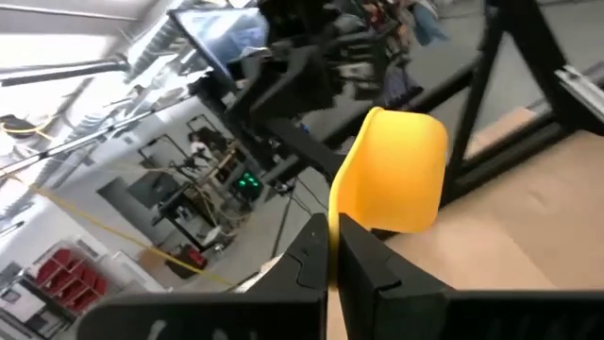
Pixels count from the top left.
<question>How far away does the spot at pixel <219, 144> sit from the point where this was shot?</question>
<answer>189.7 inches</answer>
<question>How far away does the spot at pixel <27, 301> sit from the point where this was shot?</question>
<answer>162.4 inches</answer>
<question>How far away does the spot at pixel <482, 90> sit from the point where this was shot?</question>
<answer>18.4 inches</answer>
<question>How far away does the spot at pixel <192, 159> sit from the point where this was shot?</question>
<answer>183.7 inches</answer>
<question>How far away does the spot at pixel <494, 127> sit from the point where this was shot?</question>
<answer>25.3 inches</answer>
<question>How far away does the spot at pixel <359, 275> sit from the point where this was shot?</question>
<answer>2.8 inches</answer>
